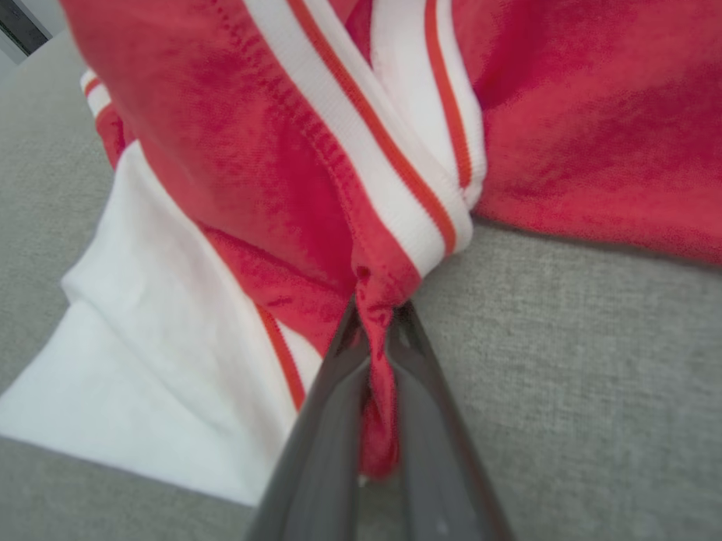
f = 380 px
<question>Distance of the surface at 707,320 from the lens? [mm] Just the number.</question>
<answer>75</answer>
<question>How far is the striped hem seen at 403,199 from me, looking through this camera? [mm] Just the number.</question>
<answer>83</answer>
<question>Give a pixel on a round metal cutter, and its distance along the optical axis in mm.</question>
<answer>No round metal cutter visible.</answer>
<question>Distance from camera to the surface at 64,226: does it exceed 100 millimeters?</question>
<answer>Yes.</answer>
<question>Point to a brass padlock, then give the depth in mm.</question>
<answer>Not in view.</answer>
